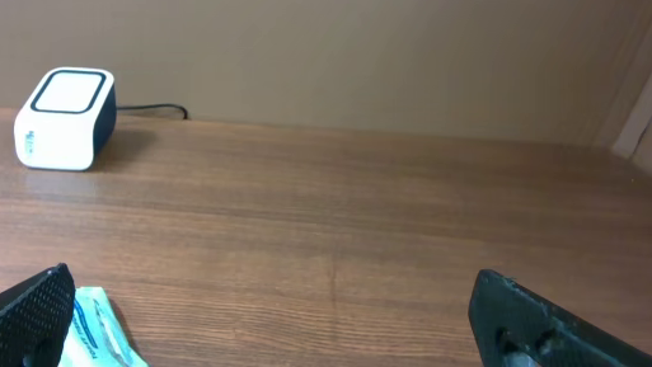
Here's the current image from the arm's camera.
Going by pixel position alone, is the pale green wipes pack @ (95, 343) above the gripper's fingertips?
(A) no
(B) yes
(A)
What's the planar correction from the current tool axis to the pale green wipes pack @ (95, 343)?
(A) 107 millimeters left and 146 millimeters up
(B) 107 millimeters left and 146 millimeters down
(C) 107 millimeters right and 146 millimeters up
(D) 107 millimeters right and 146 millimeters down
(B)
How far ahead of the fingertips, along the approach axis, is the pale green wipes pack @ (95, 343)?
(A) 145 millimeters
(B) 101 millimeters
(B)
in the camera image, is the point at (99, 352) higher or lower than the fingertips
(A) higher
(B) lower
(B)
